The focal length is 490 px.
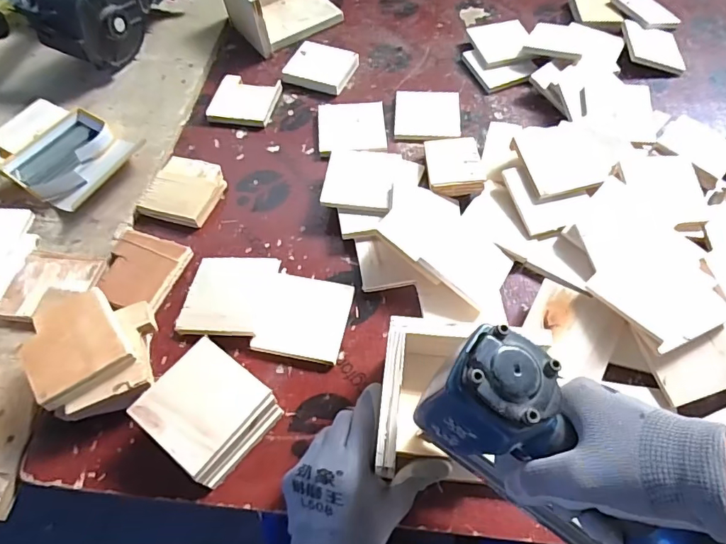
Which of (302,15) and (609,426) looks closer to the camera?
(609,426)

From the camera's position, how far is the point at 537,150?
58.4 centimetres

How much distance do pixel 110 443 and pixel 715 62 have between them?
0.949m

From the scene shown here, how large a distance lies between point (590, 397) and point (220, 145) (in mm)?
565

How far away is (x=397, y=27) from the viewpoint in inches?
31.25

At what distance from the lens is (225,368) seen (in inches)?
18.07

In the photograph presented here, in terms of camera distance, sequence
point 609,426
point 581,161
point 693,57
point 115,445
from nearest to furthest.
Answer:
point 609,426 < point 115,445 < point 581,161 < point 693,57

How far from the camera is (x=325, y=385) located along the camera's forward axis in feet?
1.628

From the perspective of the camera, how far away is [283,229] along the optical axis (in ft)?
1.963

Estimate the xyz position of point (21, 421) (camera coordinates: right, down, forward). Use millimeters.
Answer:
(-331, 146, 494)

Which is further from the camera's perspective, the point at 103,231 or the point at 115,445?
the point at 103,231

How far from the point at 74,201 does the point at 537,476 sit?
1.940ft

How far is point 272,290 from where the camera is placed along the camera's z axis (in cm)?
54.9

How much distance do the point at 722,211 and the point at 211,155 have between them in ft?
2.101

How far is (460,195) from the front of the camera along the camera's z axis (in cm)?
58.6

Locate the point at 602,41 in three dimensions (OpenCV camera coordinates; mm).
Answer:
(359, -345, 707)

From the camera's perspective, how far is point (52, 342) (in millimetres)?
468

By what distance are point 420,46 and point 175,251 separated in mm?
491

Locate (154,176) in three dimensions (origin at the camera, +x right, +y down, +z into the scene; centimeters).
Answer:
(-26.5, -12.2, 64.1)

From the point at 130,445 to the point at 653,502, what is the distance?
0.437 m

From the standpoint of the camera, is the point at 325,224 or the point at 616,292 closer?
the point at 616,292

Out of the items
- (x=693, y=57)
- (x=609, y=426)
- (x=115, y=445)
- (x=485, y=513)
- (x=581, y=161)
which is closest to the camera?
(x=609, y=426)

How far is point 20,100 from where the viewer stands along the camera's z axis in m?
0.721
